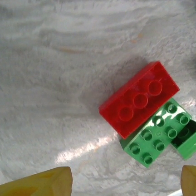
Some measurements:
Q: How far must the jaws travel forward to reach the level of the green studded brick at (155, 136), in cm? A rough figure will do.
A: 7
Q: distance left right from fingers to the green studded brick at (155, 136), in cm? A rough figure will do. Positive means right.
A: 3
